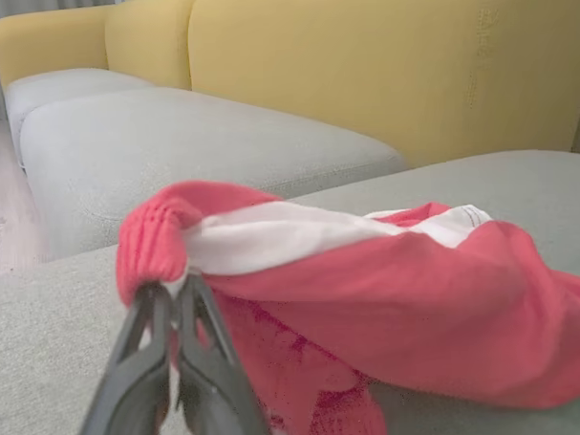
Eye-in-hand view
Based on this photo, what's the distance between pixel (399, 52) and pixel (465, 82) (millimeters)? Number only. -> 131
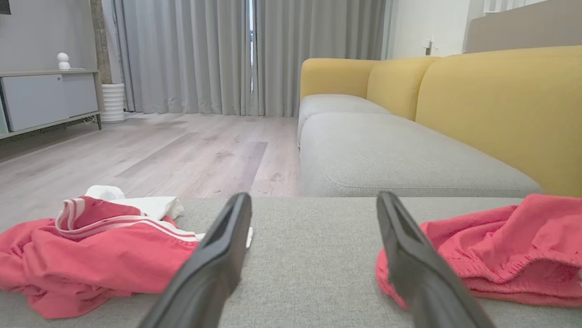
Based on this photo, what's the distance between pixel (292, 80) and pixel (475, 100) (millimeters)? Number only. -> 2754
